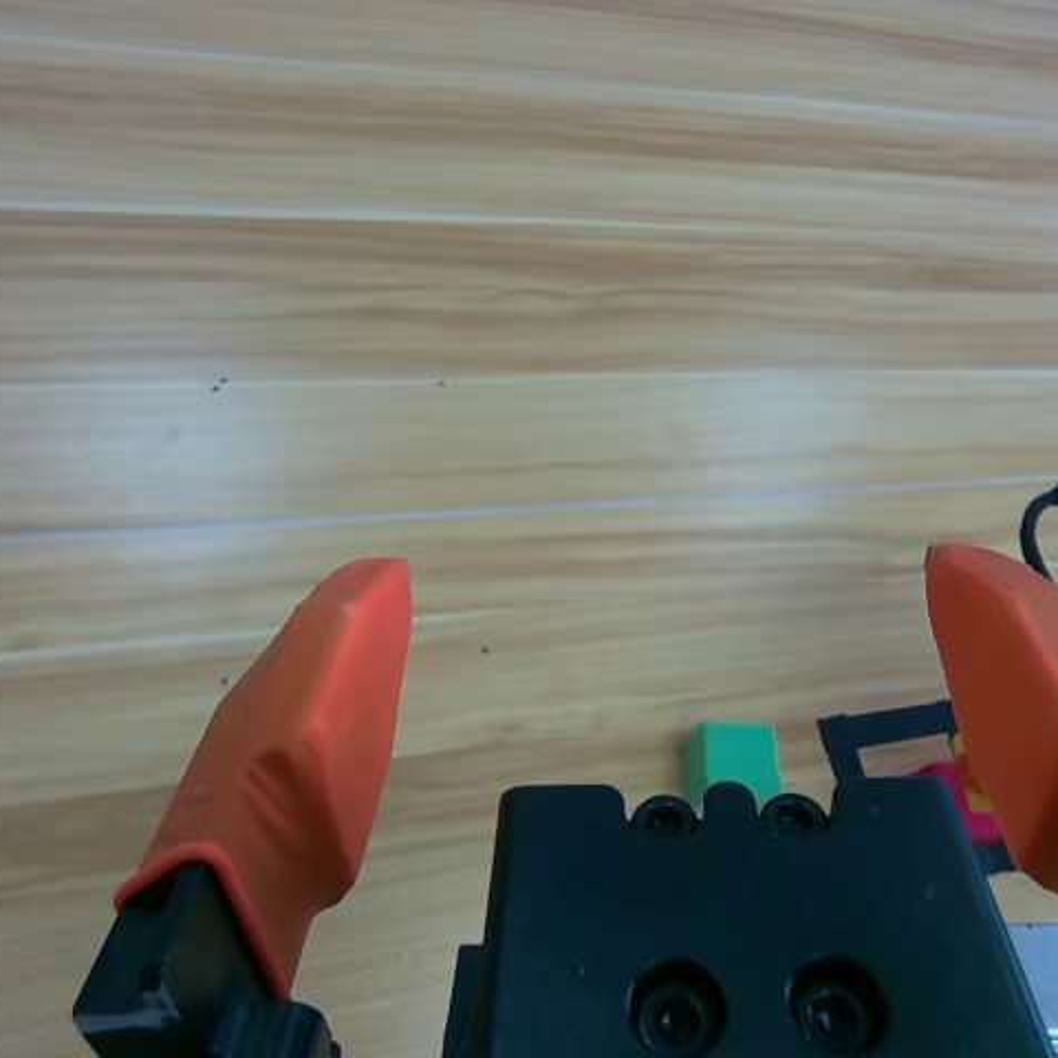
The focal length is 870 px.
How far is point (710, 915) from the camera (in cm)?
6.9
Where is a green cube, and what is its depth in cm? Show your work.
Position in the image: (724, 750)
Edge pixels: (683, 765), (778, 762)
Size in pixels = √((778 - 683)² + (765 - 762)²) = 95 px
Real size ≈ 5.1 cm
Depth = focal length · real size / size in pixels = 870 · 5.1 / 95 = 46.7 cm
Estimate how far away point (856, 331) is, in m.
0.67
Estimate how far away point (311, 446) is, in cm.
52.5
